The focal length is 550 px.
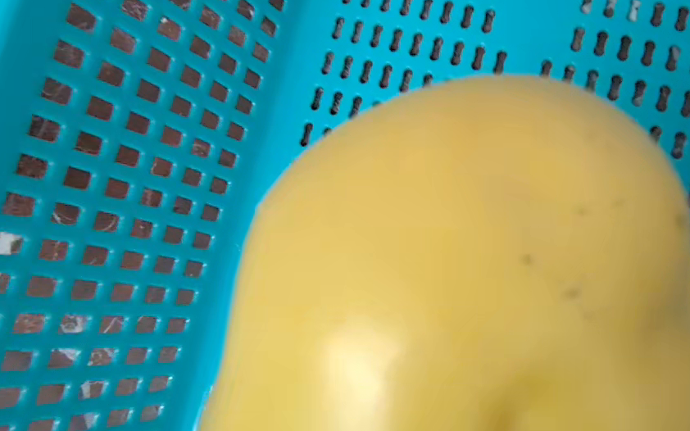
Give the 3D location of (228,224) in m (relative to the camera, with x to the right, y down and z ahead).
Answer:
(-0.046, 0.003, 0.240)

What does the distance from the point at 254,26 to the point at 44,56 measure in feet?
0.270

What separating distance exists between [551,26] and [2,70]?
0.178m

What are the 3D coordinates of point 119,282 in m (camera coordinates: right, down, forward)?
(-0.076, 0.022, 0.210)

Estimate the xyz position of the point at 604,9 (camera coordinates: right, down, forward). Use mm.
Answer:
(102, -75, 200)

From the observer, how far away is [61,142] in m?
0.178

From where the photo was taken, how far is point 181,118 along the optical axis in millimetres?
210

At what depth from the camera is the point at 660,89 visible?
19.1 cm

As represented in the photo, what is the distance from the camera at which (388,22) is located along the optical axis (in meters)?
0.229

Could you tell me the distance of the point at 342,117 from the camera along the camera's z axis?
0.231 meters

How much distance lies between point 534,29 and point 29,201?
18.1cm

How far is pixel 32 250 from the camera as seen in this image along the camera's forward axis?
7.07 inches

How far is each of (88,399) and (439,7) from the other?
18.9cm

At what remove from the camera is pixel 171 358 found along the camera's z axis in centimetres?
23.7

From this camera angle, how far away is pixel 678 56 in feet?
0.620

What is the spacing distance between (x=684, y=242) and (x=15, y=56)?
164 millimetres

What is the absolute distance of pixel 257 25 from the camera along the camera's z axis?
22.8cm
